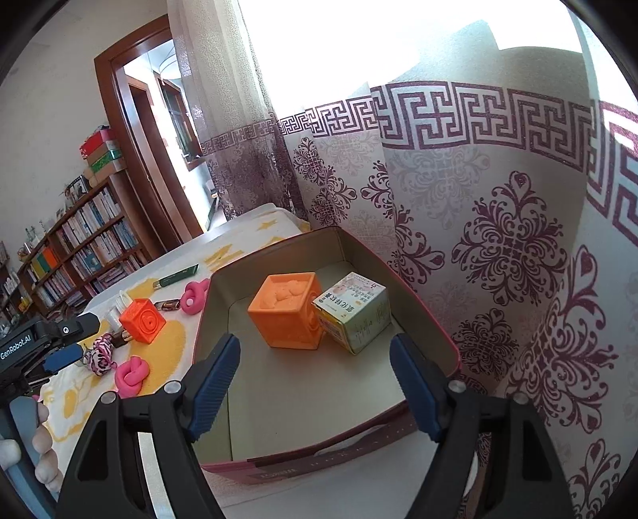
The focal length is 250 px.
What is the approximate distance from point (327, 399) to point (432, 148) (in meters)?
0.20

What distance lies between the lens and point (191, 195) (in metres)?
2.72

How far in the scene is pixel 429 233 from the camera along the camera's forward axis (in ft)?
0.59

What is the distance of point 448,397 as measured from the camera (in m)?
0.07

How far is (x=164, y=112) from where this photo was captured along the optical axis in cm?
214.4

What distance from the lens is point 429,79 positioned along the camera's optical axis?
0.353ft

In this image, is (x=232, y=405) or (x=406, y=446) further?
(x=232, y=405)

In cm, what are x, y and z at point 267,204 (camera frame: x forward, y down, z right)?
(71.4, -20.6, -14.1)

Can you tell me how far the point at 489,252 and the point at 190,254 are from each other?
1.970 feet

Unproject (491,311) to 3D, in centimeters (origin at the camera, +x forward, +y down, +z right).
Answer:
(23.1, 4.6, 21.0)

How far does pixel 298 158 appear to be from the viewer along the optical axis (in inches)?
24.71

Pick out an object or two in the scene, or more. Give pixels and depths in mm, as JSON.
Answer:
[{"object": "patterned curtain", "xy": [499, 240], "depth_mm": 182}, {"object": "small printed box", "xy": [353, 311], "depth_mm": 188}, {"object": "red tin", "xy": [279, 459], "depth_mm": 102}, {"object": "orange cube", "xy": [287, 310], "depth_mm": 204}]

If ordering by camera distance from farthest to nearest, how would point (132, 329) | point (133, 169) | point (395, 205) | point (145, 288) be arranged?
point (133, 169)
point (145, 288)
point (132, 329)
point (395, 205)

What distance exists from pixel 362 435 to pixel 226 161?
2.492 feet

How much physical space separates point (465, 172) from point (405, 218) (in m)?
0.07

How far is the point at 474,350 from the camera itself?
283 millimetres

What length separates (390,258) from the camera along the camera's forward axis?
16.27 inches

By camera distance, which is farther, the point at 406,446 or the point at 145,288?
the point at 145,288
